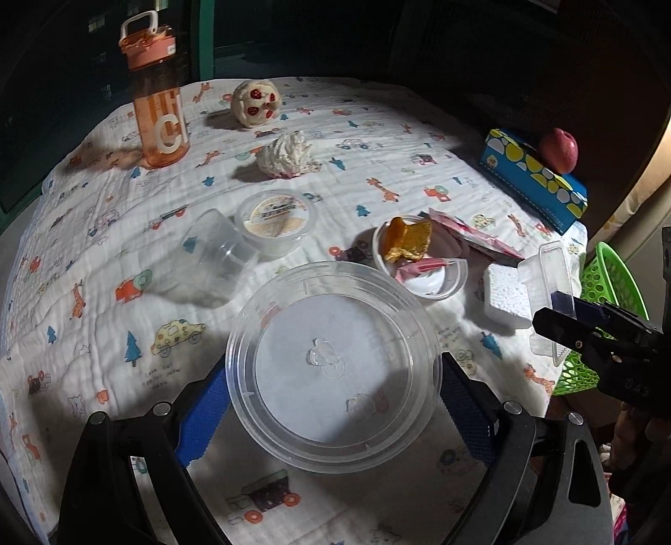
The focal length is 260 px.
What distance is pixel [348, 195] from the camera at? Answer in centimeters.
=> roughly 28.6 cm
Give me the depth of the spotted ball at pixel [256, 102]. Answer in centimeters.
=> roughly 31.5 cm
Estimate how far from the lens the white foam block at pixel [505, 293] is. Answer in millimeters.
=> roughly 206 mm
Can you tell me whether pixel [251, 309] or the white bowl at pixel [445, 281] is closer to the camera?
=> pixel [251, 309]
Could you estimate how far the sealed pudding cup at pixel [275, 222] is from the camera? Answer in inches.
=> roughly 8.2 in
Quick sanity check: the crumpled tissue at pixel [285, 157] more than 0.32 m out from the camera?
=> nope
